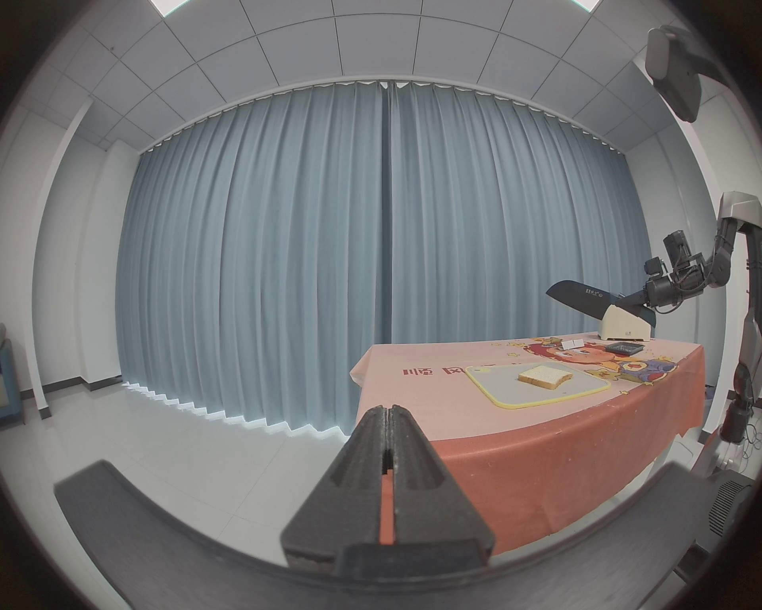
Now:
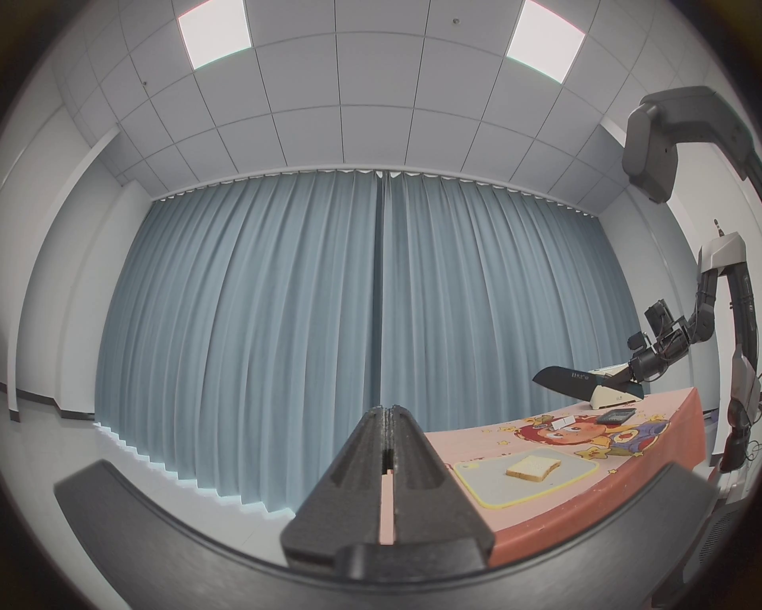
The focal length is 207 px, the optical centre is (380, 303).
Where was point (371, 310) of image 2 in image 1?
[381, 226]
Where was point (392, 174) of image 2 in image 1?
[398, 84]
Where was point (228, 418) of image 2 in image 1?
[247, 346]
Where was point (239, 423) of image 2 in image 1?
[258, 349]
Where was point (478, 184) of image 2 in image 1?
[496, 98]
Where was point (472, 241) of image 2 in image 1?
[488, 157]
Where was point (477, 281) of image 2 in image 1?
[492, 199]
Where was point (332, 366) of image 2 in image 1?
[343, 285]
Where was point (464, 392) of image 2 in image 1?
[474, 310]
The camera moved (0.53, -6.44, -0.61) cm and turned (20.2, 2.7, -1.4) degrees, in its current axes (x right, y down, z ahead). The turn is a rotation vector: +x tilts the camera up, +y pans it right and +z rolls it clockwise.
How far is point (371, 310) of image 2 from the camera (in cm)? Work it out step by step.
Match in image 1: (381, 226)
Lens distortion: small
Corrected for the turn = (381, 226) rotated by (-20.2, -2.7, 1.4) degrees = (372, 302)
Parallax in y = 302 - 310 = -8 px, too small to triangulate
Estimated depth ≈ 134.3 cm
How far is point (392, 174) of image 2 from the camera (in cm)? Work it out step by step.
Match in image 1: (398, 84)
Lens distortion: too large to triangulate
Estimated depth ≈ 188.3 cm
